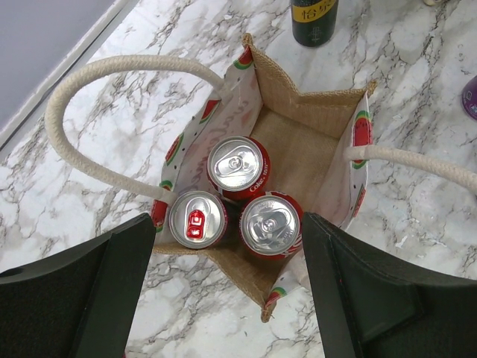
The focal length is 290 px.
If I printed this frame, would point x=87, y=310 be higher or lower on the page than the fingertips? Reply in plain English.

Point x=87, y=310 is lower in the frame.

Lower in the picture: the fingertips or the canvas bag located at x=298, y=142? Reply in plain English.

The fingertips are lower in the picture.

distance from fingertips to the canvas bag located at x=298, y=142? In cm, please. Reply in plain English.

Straight-line range from the fingertips to the canvas bag located at x=298, y=142: 26.0 centimetres.

